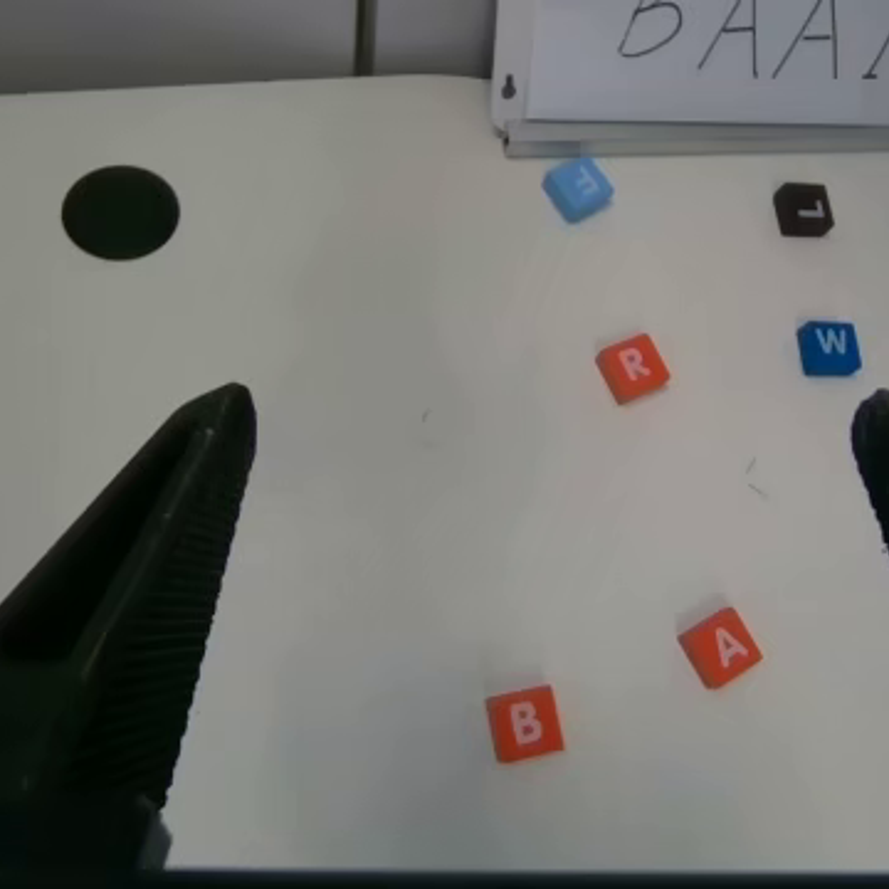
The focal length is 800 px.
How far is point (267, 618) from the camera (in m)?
0.372
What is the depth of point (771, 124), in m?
0.505
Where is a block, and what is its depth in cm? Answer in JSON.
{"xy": [527, 727], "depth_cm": 36.5}
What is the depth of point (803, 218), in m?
0.491
